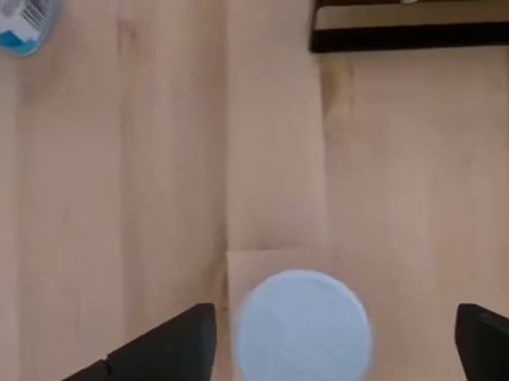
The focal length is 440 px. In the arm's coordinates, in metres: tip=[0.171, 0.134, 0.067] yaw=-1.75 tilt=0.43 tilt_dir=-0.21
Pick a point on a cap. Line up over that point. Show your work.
Cap: pixel (303, 341)
Spot straight below the gripper: (339, 319)
Error right in the image ≈ -0.009 m
Error up in the image ≈ -0.006 m
Image right, in the arm's axes = (cos(yaw), sin(yaw)) = (cos(-1.75), sin(-1.75)) = (-0.178, -0.984)
Image up, in the arm's axes = (-sin(yaw), cos(yaw)) = (0.984, -0.178)
Move = error right * image right + error up * image up = -0.009 * (-0.178, -0.984) + (-0.006) * (0.984, -0.178) = (-0.004, 0.010) m
New position = tip + move = (0.171, 0.134) + (-0.004, 0.010) = (0.167, 0.144) m
Length of the move = sqrt((-0.004)^2 + 0.010^2) = 0.011 m
Lined up before moving (within 0.02 m)? 0.011 < 0.02, so yes
